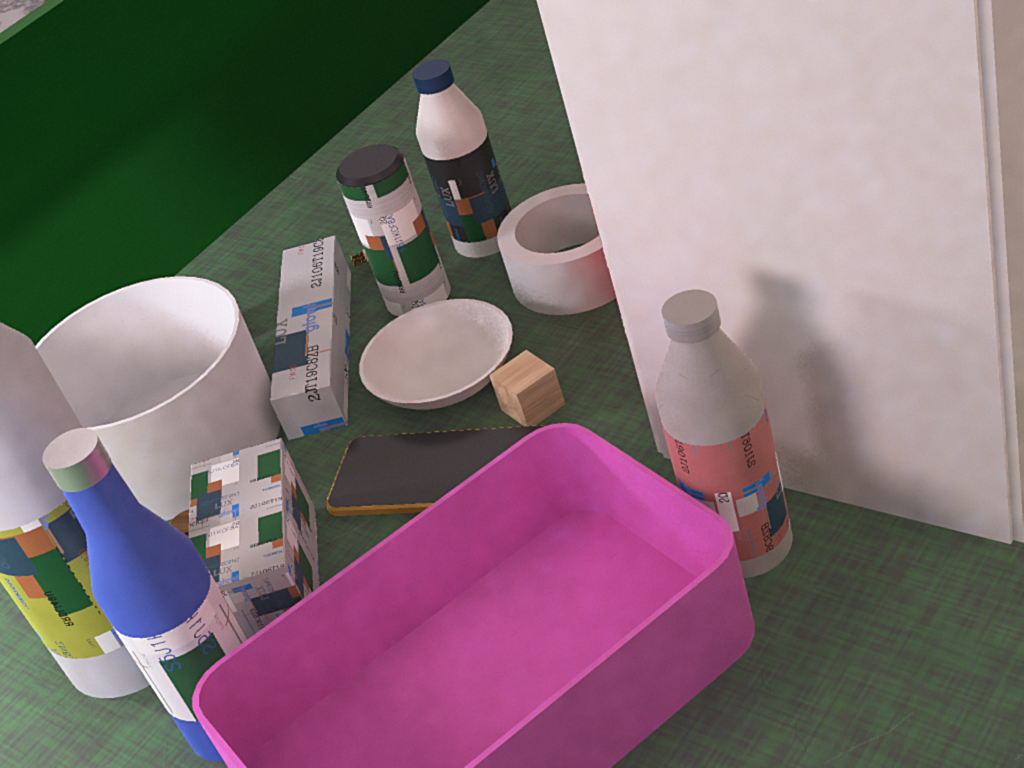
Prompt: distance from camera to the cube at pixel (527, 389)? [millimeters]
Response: Approx. 1030 millimeters

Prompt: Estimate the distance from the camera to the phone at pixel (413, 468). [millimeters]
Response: Approx. 1035 millimeters

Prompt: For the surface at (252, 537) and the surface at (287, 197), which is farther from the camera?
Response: The surface at (287, 197)

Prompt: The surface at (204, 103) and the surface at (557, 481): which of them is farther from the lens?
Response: The surface at (204, 103)

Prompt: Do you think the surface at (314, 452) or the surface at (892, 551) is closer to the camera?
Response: The surface at (892, 551)

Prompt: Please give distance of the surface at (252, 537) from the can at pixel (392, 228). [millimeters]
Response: Approx. 295 millimeters

